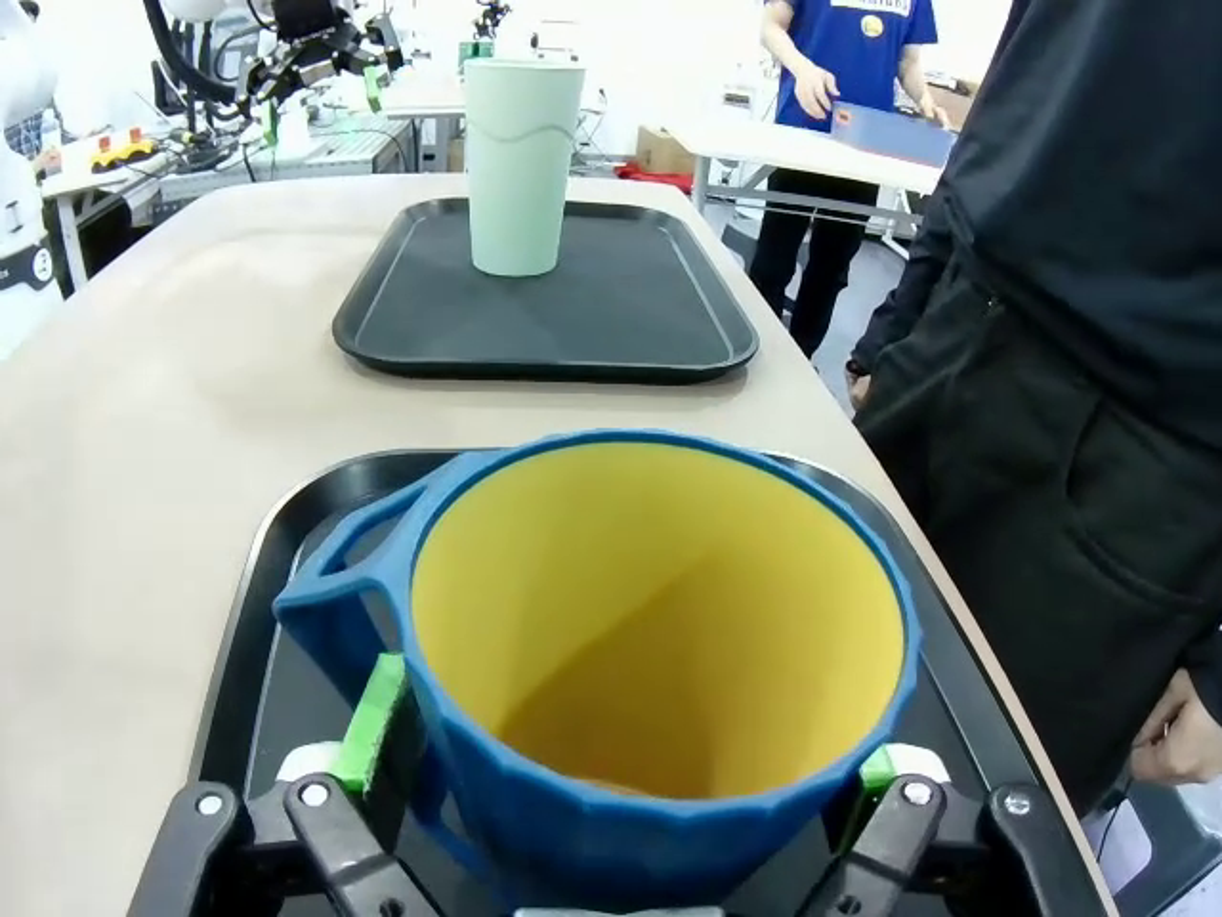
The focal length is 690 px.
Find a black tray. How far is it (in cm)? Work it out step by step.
Pixel: (634, 306)
Opposite edges: (355, 285), (733, 296)
Span in the image = √((733 - 355)² + (296 - 285)²) = 378 px
Actual span ≈ 26.6 cm
Depth = focal length · actual span / span in the image = 690 · 26.6 / 378 = 48.6 cm
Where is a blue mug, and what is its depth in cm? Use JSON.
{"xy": [659, 635], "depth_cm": 14.2}
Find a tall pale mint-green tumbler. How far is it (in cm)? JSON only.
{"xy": [524, 104], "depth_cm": 41.2}
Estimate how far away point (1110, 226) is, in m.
0.268
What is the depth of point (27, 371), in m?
0.358
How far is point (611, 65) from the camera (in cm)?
385.8
